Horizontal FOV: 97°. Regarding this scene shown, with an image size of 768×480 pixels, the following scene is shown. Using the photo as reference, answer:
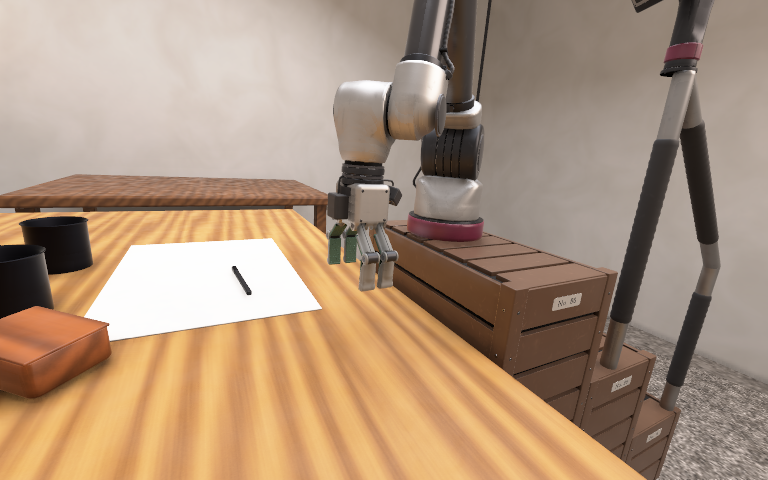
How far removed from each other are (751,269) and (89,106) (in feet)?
13.025

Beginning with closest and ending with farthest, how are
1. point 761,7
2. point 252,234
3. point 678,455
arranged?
1. point 252,234
2. point 678,455
3. point 761,7

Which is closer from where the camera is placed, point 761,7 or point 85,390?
point 85,390

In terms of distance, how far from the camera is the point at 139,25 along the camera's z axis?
2176mm

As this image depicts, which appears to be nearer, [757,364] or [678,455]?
[678,455]

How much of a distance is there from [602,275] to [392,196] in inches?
15.47

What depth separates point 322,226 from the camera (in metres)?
2.013

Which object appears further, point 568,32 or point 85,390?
point 568,32

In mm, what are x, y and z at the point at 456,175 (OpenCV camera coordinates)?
(160, -142, 752)

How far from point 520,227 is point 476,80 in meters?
1.559

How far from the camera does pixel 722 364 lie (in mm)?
1941

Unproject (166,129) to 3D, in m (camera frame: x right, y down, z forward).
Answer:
(-1.515, -0.770, 2.376)

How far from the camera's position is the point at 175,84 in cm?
233.6

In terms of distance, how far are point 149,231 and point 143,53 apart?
185.9 cm

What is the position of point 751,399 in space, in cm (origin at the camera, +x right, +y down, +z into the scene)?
(178.3, 77.4, 165.5)

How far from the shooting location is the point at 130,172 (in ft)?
7.691

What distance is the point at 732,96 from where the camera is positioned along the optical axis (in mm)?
1844

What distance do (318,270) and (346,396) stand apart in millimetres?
445

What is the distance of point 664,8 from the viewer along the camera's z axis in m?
2.088

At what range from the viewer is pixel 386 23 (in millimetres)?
2887

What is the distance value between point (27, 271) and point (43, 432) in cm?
30.0

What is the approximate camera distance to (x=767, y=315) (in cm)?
177.3

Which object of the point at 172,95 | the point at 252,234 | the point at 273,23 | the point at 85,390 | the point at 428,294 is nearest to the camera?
the point at 85,390
